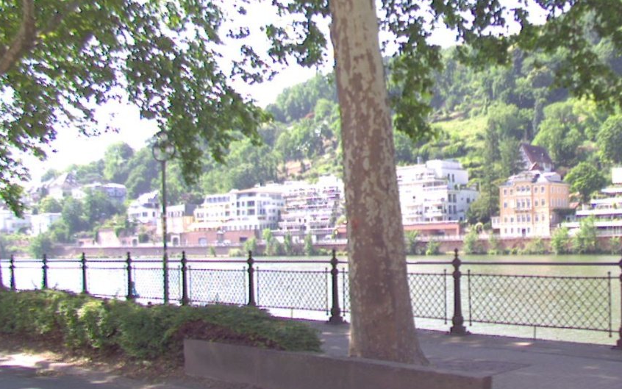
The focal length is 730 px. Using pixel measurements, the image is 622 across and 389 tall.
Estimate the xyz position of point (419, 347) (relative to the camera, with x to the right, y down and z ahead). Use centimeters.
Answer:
(121, 165, 800)

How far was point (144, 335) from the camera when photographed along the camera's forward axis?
32.1 ft

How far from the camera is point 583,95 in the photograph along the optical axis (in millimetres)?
10780

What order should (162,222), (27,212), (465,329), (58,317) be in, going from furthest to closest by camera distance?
(27,212), (162,222), (58,317), (465,329)

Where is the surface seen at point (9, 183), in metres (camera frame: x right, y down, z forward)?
(-14.28, -0.44, 37.73)

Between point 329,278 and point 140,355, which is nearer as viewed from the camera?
point 140,355

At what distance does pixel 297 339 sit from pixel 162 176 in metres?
9.67

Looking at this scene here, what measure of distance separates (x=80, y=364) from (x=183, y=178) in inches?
346

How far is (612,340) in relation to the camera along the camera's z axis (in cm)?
905

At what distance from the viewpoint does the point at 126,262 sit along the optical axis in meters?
18.8

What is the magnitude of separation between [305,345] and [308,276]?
597 cm

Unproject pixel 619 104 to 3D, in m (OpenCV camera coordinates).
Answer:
(4.57, -1.31, 10.46)

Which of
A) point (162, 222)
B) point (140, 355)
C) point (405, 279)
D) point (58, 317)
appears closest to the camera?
point (405, 279)

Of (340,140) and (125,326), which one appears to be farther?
(125,326)

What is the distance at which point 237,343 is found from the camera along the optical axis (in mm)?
8554

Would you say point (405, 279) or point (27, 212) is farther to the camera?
point (27, 212)

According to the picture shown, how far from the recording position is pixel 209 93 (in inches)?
833

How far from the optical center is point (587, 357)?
28.6ft

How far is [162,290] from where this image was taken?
1772 centimetres

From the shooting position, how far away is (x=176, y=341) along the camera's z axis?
9419mm

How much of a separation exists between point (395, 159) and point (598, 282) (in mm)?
3411

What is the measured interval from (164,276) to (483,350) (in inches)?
354

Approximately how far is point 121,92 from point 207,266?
296 inches
